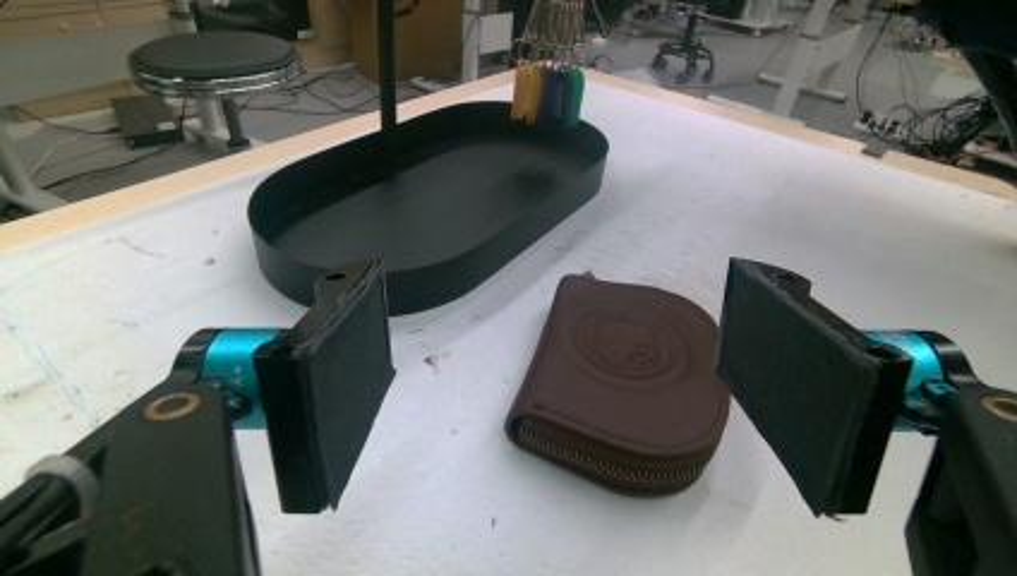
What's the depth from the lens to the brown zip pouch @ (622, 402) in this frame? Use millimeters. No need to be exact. around 211mm
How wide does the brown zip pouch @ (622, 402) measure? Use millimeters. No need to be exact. around 82mm
